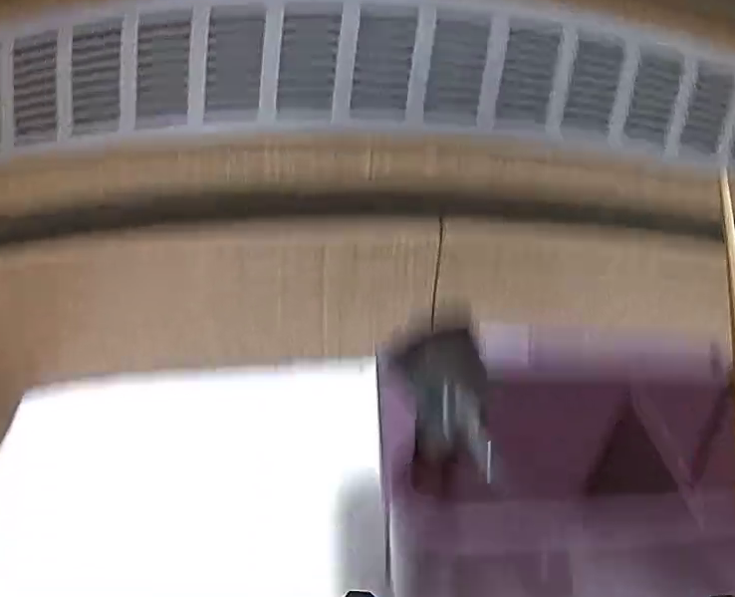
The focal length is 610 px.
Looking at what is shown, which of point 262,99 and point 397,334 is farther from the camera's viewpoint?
point 397,334

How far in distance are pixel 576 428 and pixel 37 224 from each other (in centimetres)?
31.5

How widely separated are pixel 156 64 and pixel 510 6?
0.177 meters

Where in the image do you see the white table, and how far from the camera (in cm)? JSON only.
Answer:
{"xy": [157, 564], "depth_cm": 24.7}

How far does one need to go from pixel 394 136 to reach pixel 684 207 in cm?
18.2

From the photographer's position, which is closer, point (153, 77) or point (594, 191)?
point (153, 77)

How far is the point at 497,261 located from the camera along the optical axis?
1.174 ft

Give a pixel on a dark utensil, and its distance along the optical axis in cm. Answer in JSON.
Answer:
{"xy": [448, 395], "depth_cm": 19.4}

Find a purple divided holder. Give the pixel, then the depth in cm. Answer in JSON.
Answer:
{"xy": [615, 484], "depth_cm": 21.1}

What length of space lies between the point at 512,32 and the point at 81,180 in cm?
23.6

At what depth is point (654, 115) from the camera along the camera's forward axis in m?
0.313

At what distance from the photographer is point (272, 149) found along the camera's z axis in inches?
12.40

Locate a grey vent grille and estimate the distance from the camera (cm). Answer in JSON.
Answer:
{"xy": [396, 76], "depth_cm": 30.1}

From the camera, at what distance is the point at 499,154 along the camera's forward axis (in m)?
0.323

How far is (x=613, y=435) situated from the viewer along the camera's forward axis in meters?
0.218

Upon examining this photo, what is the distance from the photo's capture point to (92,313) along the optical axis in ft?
1.147

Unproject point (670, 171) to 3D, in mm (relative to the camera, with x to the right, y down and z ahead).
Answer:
(173, -83, 329)

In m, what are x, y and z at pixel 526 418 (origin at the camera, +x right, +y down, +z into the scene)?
(0.057, 0.043, 0.214)

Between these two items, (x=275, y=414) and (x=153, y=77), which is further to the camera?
(x=275, y=414)

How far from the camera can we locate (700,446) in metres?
0.224

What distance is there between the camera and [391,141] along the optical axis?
12.46 inches
